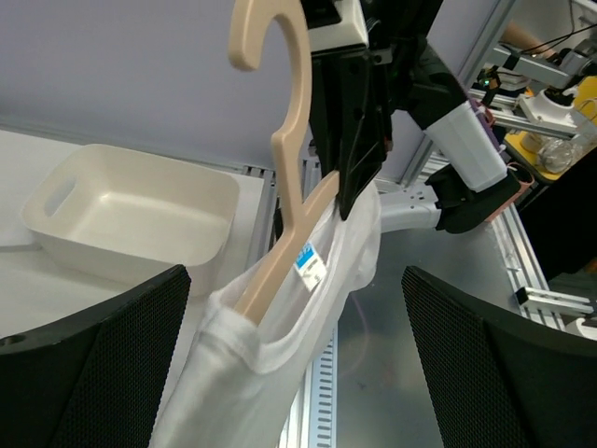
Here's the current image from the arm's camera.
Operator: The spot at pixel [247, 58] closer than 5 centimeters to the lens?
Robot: No.
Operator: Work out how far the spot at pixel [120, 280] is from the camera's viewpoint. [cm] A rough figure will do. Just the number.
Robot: 59
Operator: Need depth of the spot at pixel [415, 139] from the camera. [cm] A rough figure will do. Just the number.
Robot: 79
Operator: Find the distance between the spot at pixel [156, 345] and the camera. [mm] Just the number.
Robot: 115
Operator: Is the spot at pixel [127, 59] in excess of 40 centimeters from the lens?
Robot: Yes.
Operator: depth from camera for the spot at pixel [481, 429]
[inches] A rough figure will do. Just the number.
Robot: 3
